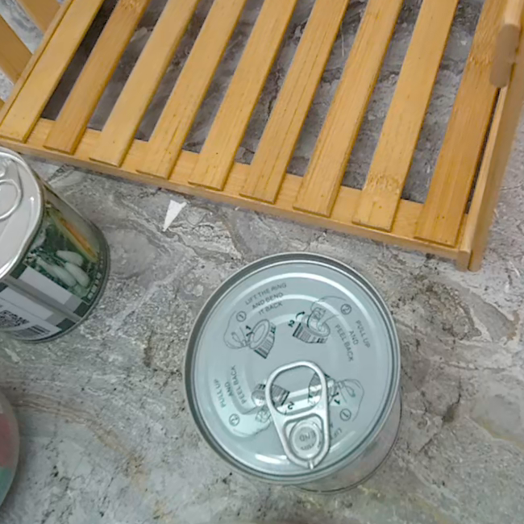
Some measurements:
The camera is 25.8 centimeters above the tabletop.
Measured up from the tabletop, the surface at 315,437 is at 8.0 centimeters.
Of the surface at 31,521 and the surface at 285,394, the surface at 285,394 is higher.
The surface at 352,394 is 8.0 centimeters above the tabletop.
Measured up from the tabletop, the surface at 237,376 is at 8.0 centimeters.
